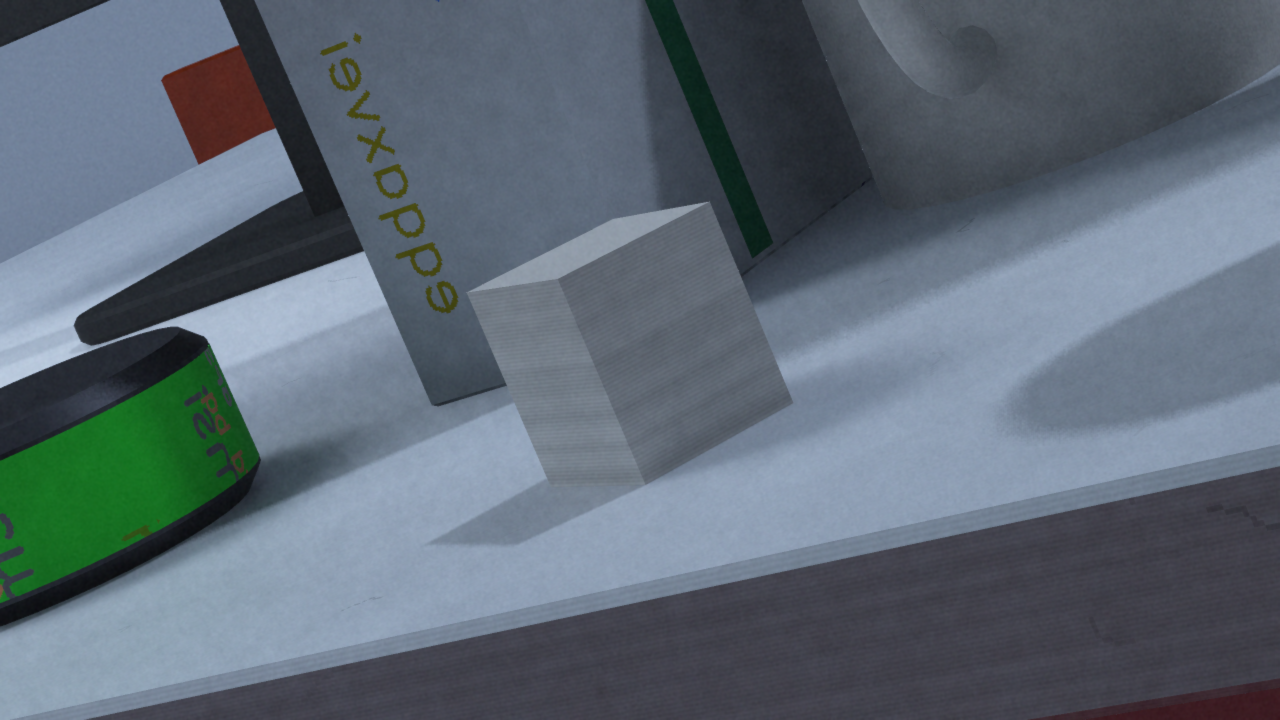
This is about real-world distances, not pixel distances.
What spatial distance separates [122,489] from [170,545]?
16 millimetres

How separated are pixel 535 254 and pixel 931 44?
0.090 m

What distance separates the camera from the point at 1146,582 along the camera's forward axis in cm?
37.9

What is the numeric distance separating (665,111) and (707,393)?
147 mm

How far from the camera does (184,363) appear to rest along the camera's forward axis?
611 millimetres

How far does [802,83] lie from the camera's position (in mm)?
675

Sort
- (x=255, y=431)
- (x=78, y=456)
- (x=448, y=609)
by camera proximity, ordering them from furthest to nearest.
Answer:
(x=255, y=431) → (x=78, y=456) → (x=448, y=609)

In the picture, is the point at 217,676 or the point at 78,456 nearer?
the point at 217,676

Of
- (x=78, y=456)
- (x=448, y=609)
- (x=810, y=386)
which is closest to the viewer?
(x=448, y=609)

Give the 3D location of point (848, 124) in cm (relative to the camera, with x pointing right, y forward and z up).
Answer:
(4.6, 68.7, 5.2)

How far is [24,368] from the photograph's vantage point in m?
1.063

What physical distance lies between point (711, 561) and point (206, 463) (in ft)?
0.688

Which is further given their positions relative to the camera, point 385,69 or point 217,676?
point 385,69

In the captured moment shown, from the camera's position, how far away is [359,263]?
0.951 m

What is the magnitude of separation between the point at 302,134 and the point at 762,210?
417mm

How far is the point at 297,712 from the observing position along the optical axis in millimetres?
468

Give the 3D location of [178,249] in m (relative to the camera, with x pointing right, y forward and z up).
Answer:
(-0.189, 1.280, 0.045)

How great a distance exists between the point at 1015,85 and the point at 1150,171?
0.047 m

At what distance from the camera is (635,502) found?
18.67 inches

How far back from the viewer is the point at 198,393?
2.007ft

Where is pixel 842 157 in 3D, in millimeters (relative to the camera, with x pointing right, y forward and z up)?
(44, 681, 44)

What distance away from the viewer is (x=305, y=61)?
2.031 ft

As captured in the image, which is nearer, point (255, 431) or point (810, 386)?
point (810, 386)
